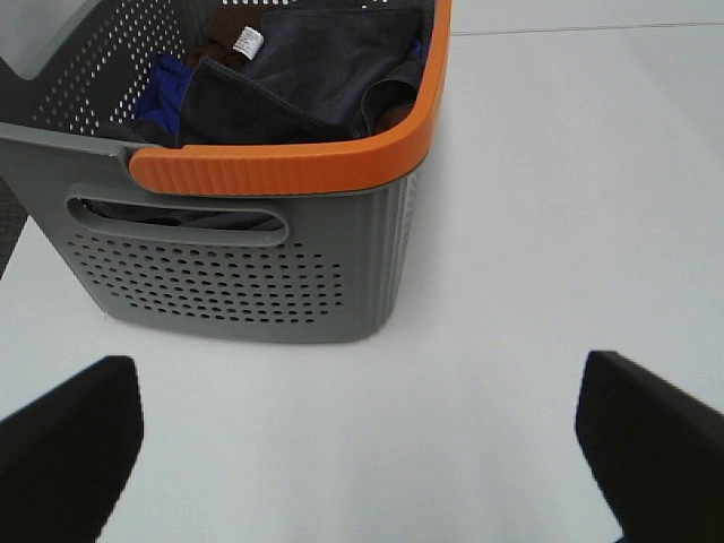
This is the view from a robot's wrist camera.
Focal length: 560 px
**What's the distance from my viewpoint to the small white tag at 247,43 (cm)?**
Approx. 53.0 cm.

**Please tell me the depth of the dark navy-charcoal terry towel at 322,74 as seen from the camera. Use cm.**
Approx. 51.7 cm.

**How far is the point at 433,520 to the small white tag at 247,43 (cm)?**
Approx. 43.3 cm.

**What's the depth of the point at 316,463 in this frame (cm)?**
Approx. 35.3 cm.

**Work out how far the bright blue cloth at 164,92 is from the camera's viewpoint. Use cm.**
Approx. 50.3 cm.

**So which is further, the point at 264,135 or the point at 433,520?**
The point at 264,135.

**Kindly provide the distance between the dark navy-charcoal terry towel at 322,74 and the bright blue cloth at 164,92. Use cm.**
Approx. 14.3 cm.

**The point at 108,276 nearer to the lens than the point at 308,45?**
Yes.

